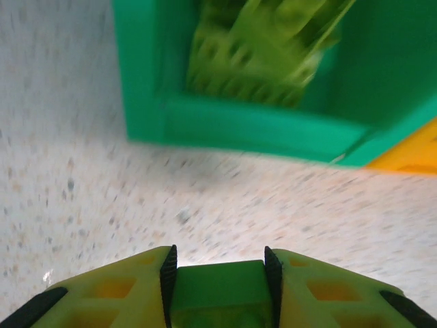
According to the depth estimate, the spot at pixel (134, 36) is 0.075 m from the camera.
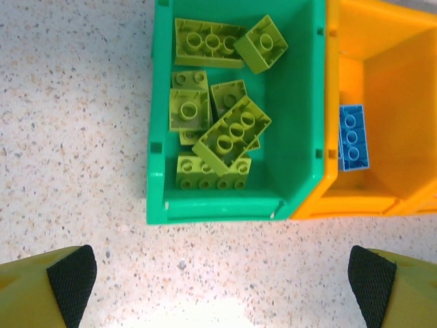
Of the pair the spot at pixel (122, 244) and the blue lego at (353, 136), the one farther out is the blue lego at (353, 136).
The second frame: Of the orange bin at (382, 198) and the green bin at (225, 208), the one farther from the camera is the orange bin.
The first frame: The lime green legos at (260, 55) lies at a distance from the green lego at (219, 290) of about 0.101 m.
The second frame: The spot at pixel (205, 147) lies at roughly 0.197 m from the camera.
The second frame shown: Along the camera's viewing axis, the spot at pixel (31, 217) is 0.207 m out.
